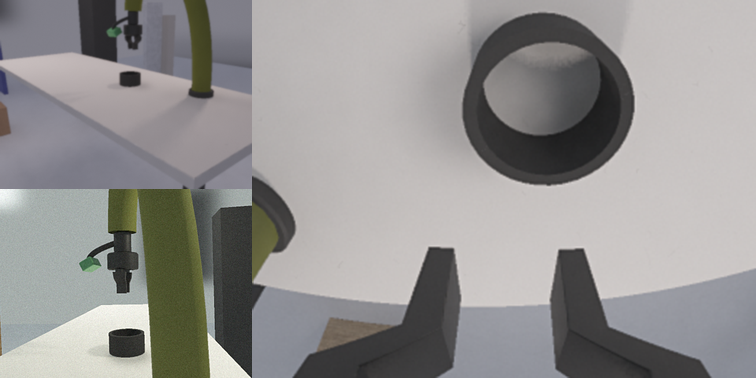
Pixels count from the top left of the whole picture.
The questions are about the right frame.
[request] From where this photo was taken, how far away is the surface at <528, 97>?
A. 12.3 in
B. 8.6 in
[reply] B
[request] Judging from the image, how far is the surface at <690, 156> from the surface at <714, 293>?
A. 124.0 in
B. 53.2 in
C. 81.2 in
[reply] C
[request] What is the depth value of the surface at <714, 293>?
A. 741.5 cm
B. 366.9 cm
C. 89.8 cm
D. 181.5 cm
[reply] D
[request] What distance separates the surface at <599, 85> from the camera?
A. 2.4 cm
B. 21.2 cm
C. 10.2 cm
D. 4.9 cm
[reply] B
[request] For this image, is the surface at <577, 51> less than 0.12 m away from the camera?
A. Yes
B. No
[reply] B
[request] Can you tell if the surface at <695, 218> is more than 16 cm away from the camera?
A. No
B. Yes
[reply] B
